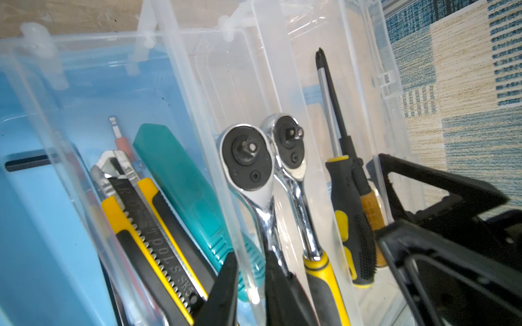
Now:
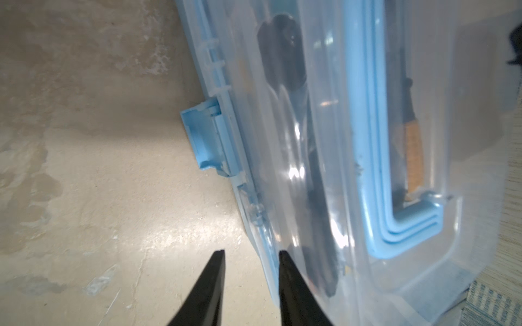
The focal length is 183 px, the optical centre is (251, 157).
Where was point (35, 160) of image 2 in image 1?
out of view
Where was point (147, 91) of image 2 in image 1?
out of view
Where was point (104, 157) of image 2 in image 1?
out of view
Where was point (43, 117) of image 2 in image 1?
out of view
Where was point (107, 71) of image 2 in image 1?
out of view
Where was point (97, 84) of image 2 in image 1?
out of view
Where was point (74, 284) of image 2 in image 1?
out of view
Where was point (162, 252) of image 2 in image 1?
out of view
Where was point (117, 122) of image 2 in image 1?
out of view
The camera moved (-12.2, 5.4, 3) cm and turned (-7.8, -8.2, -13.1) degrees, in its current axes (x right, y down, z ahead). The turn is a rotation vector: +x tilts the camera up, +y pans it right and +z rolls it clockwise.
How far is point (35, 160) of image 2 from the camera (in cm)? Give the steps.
Same point in image 1: out of view, so can't triangulate
Depth ≈ 12.5 cm
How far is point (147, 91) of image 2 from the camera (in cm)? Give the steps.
Same point in image 1: out of view, so can't triangulate
Depth ≈ 14.2 cm
